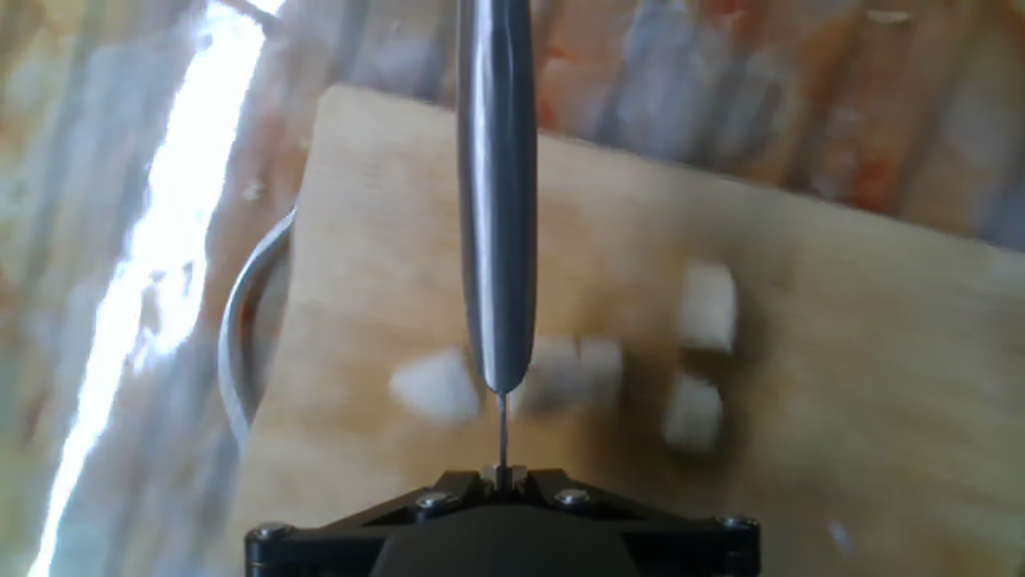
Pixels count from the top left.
The way the wooden cutting board near (x=870, y=459) must go, vertically in the frame, to land at the white radish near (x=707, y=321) is up.
For the white radish to get to the small slice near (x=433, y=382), it must be dragged across the image to the left.
If the robot picked up the white radish, it would carry it to the wooden cutting board near (x=870, y=459) by moving it to the right in the frame.
